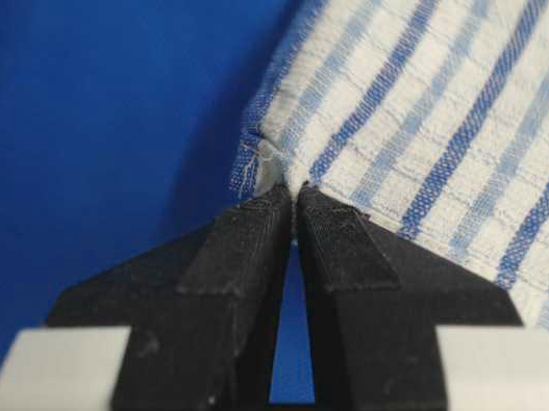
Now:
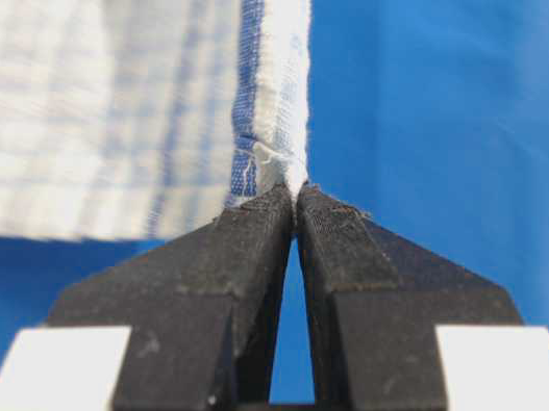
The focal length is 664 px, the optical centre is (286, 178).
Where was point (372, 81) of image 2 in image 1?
out of view
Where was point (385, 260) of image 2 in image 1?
on the gripper
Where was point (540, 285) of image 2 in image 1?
out of view
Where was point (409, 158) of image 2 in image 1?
out of view
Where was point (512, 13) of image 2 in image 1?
out of view
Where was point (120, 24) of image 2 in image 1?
out of view
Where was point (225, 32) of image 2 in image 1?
out of view
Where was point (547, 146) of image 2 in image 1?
out of view
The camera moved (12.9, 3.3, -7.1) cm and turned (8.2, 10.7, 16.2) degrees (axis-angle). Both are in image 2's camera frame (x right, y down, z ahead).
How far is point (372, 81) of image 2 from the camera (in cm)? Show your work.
In image 1: out of view, so can't triangulate
Estimated depth ≈ 25.1 cm
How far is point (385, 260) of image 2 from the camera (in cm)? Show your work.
In image 1: it moves with the camera, so can't triangulate
Estimated depth ≈ 10.5 cm
